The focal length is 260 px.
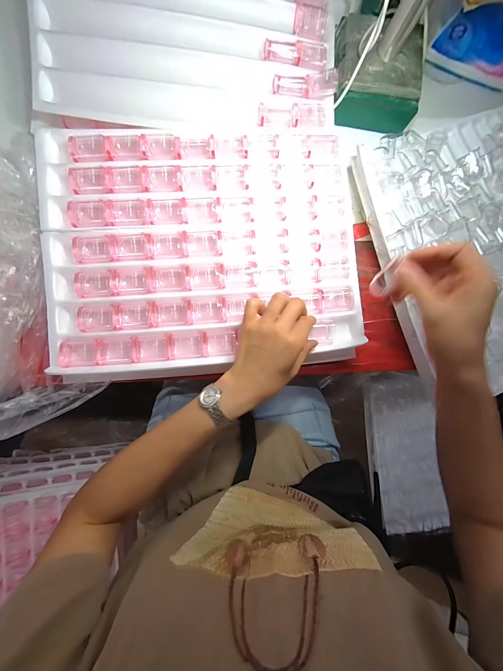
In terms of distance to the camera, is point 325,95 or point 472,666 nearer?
point 472,666

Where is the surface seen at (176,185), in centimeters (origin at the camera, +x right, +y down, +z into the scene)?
(-9.5, -18.9, 32.4)

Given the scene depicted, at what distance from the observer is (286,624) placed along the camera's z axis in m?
0.174

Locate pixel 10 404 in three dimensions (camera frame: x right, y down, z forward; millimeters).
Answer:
(-285, 82, 304)

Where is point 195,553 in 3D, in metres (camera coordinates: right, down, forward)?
(-0.049, 0.191, 0.225)

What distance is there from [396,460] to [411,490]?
0.287ft

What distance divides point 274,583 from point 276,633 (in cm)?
3.0

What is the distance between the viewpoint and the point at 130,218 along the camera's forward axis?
12.72 inches

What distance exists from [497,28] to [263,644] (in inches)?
29.99

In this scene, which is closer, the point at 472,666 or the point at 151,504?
the point at 472,666

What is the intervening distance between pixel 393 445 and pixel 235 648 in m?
0.666

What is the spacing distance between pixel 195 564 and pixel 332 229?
38.7cm

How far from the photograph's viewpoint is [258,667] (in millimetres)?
151

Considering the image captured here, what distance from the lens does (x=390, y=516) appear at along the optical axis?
2.248 feet

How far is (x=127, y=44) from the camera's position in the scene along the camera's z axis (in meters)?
0.381

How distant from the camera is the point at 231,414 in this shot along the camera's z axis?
0.272 m

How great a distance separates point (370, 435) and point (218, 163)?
731mm

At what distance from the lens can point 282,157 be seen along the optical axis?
1.134ft

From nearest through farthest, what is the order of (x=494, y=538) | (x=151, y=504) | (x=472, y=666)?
(x=472, y=666), (x=494, y=538), (x=151, y=504)

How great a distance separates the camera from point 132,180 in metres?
0.320

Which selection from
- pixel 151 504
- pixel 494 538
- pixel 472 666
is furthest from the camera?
pixel 151 504

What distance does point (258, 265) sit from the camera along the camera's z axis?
33.7 centimetres

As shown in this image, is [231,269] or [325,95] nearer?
[231,269]
